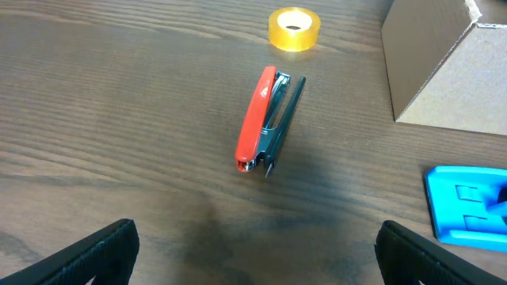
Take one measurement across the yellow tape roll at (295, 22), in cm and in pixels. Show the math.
Actual size ~ 5.2 cm
Edge pixels: (268, 29), (318, 29)
Apparent size = 318 - 268 = 50 px
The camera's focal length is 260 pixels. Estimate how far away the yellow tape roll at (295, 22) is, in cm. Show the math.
Depth = focal length * actual size / apparent size = 260 * 5.2 / 50 = 27.0 cm
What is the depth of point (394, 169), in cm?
20.5
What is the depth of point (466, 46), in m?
0.15
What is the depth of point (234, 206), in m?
0.19
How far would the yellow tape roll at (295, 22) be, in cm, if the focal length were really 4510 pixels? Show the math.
Depth = focal length * actual size / apparent size = 4510 * 5.2 / 50 = 469.0 cm
